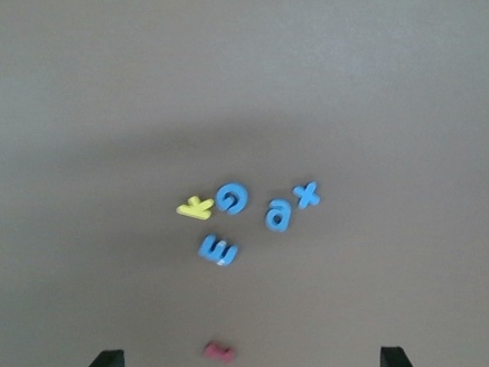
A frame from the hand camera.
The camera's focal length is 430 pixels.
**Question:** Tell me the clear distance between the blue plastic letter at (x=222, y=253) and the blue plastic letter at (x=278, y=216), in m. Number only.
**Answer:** 0.04

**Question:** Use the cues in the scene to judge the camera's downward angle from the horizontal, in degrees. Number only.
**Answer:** 78

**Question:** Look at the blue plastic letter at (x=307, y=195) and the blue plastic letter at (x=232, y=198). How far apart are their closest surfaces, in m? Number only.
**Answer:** 0.05

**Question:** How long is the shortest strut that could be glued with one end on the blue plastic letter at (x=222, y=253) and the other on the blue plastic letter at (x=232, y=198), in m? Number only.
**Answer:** 0.03

